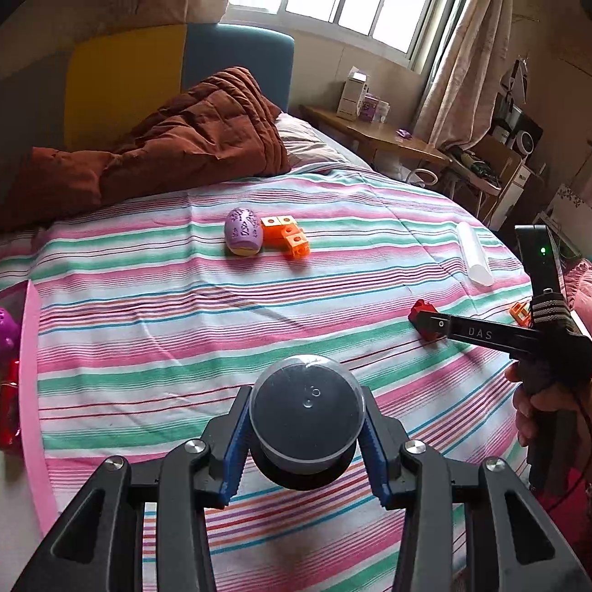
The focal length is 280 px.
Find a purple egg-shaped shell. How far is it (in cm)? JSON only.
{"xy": [242, 227], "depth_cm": 28.3}
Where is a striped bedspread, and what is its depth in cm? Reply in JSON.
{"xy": [154, 323], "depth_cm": 21.2}
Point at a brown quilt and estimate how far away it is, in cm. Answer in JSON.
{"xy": [217, 132], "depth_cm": 37.5}
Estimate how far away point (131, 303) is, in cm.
21.7
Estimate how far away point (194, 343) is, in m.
0.21
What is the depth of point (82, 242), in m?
0.24
